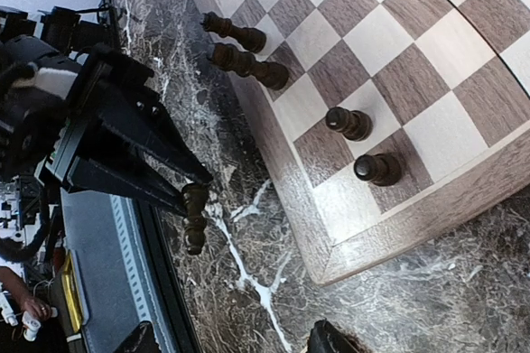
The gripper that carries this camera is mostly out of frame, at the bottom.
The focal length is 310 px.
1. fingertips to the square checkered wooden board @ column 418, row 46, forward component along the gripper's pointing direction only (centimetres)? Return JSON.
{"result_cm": 7.4}
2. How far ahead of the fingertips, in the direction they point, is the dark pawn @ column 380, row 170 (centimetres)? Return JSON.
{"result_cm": 4.6}
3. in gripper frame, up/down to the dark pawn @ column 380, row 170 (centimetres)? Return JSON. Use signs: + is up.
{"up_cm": 4.0}
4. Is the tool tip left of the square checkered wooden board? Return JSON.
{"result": true}
